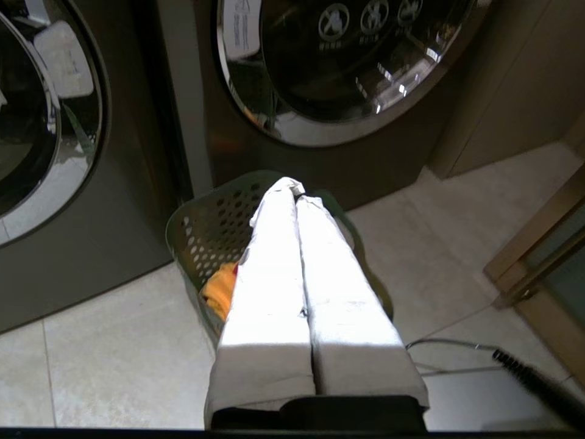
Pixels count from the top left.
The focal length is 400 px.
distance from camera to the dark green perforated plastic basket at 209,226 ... 77.5 centimeters
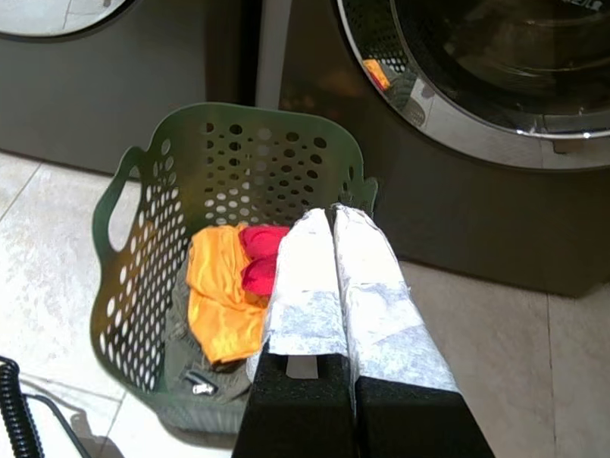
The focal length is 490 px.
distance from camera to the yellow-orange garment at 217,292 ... 69.5 centimeters
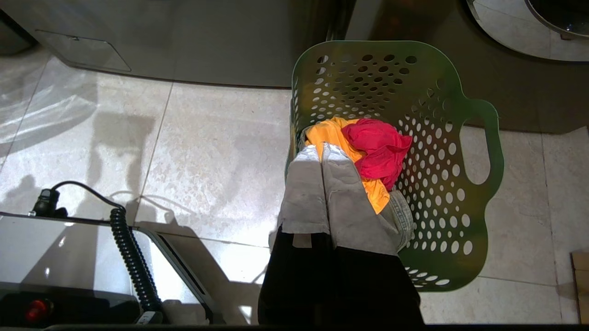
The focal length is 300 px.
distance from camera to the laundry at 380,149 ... 55.8 centimeters
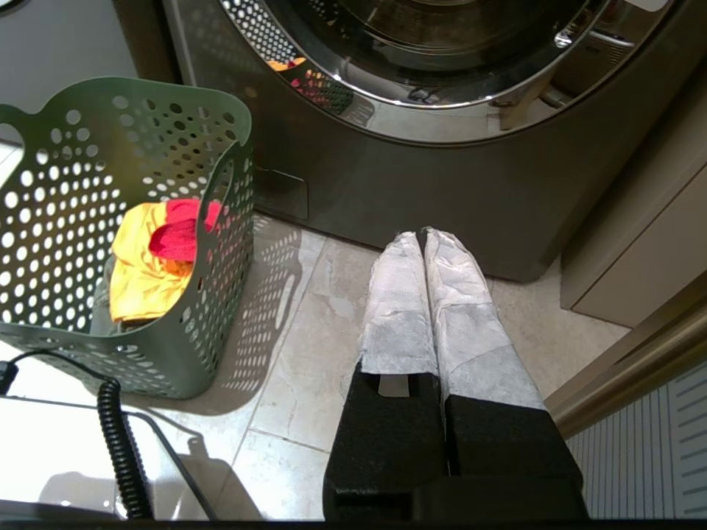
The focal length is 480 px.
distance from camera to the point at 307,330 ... 81.5 centimeters
